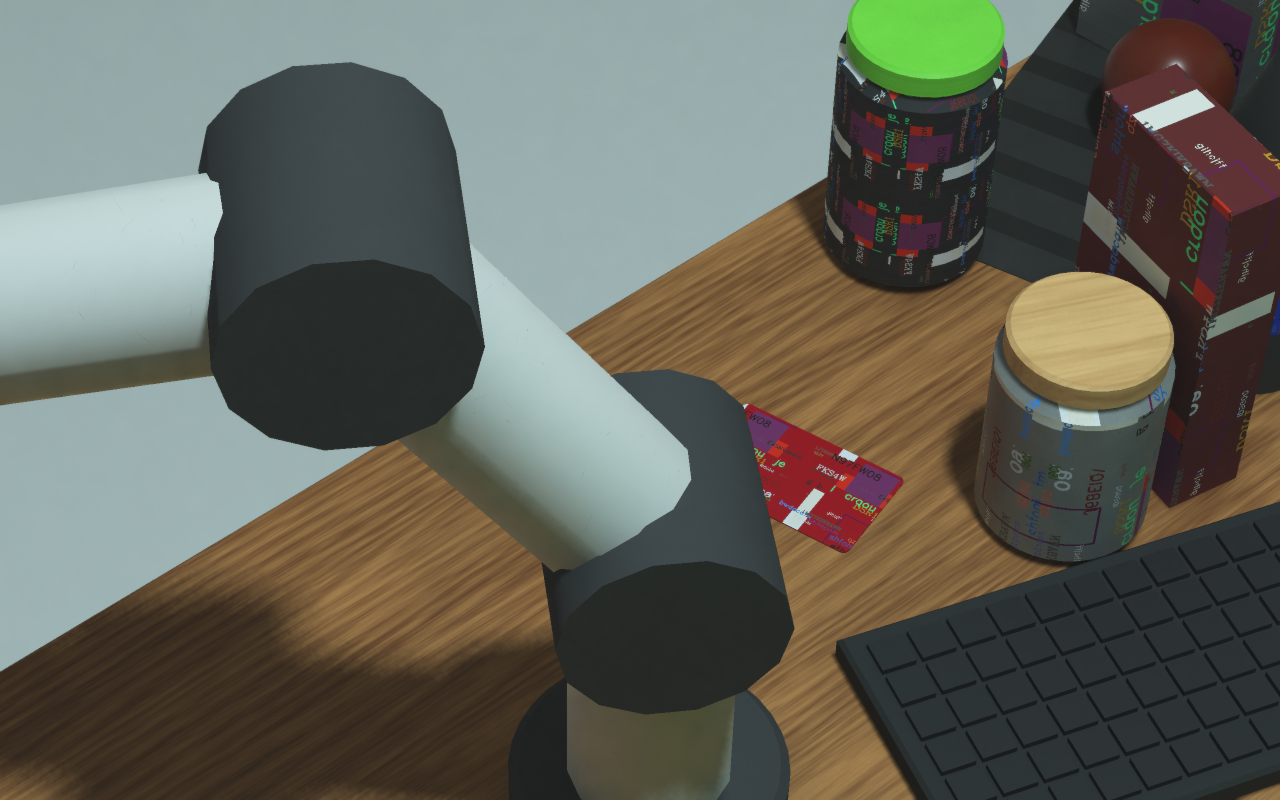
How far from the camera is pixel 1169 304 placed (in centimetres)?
132.6

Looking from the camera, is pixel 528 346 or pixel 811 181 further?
pixel 811 181

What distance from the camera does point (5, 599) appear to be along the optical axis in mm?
2374

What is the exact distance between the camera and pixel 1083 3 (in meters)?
1.602

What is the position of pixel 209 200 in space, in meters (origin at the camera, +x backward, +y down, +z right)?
(-1.002, -0.065, -0.141)

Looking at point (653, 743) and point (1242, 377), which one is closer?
point (653, 743)

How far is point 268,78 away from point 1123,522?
1.643 ft

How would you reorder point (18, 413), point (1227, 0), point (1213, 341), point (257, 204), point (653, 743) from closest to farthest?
1. point (257, 204)
2. point (653, 743)
3. point (1213, 341)
4. point (1227, 0)
5. point (18, 413)

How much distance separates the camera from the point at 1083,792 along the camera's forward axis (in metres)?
1.261

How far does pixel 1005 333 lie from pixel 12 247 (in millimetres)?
470

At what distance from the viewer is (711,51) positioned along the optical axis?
283.6 cm

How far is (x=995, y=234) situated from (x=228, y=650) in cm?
44.2

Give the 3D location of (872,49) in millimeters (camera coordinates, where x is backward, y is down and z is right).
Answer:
(-1395, -159, 106)

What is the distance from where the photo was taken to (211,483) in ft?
8.070

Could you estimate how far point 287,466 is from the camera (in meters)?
2.474

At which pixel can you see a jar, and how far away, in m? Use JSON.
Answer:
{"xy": [1074, 416], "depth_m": 1.297}

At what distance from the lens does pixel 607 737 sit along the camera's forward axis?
1.187 metres

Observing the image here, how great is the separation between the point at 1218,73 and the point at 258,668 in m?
0.563
